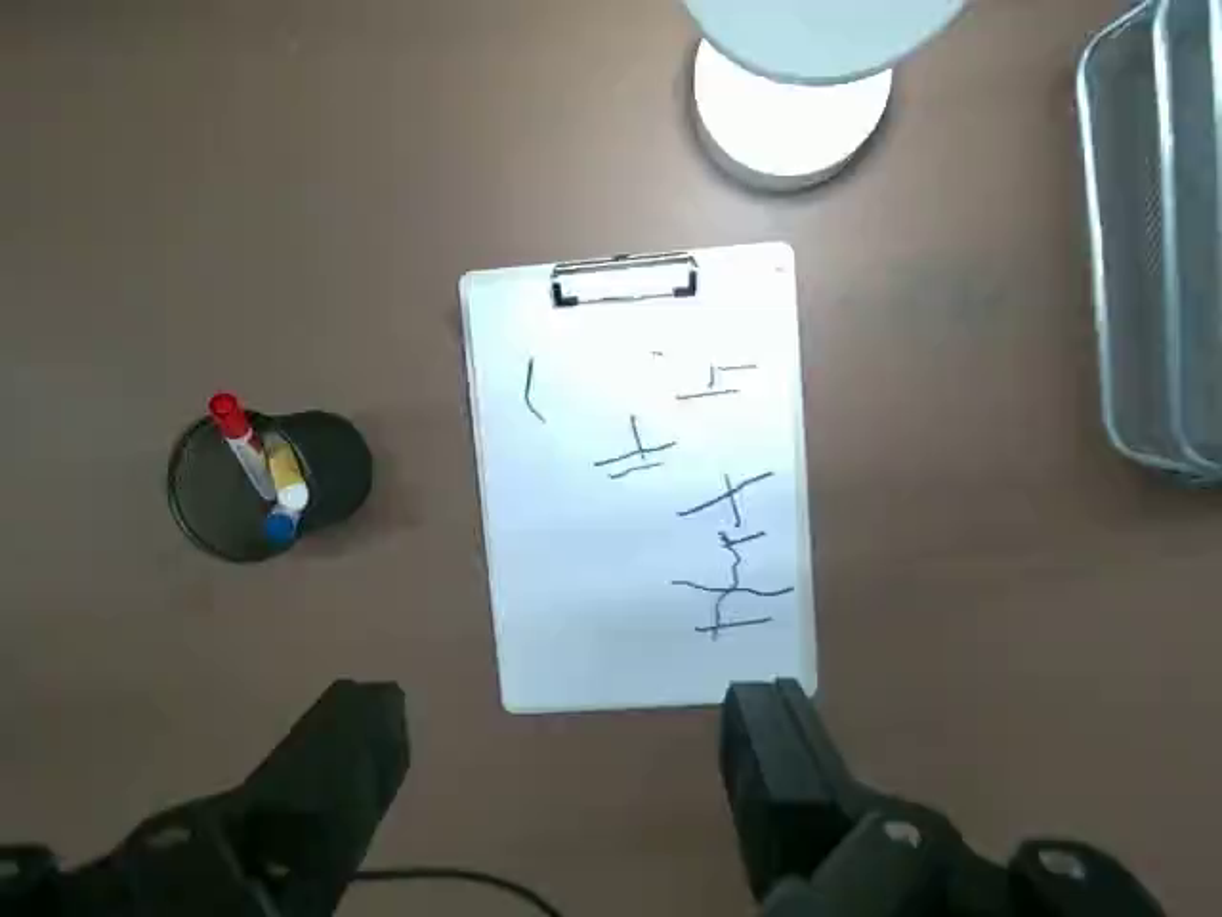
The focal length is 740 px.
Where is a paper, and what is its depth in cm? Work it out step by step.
Position in the image: (642, 467)
Endpoints: (629, 303), (664, 704)
Span in the image = √((664 - 629)² + (704 - 303)²) = 403 px
True span ≈ 27.7 cm
Distance = focal length · true span / span in the image = 740 · 27.7 / 403 = 50.9 cm
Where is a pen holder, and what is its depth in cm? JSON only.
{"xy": [218, 511], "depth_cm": 45.6}
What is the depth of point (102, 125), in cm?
50.1
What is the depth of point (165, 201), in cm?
50.4
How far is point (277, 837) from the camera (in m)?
0.10
